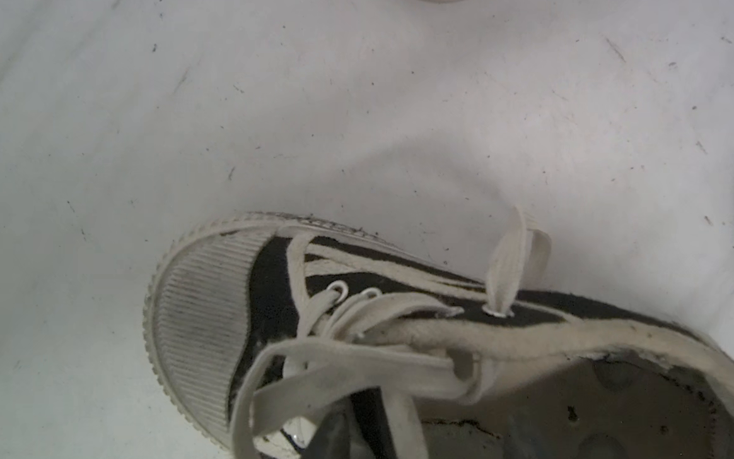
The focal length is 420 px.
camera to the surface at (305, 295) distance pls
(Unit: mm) Somewhere near 137 mm.
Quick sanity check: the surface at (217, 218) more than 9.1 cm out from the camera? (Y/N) Y
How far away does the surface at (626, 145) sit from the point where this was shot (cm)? I'd estimate 17.7 cm.
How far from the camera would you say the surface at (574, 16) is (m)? The surface at (574, 16) sits about 0.179 m away.
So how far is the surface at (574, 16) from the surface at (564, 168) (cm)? roughly 6.6 cm
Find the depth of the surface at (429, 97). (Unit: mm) 188 mm from the camera.
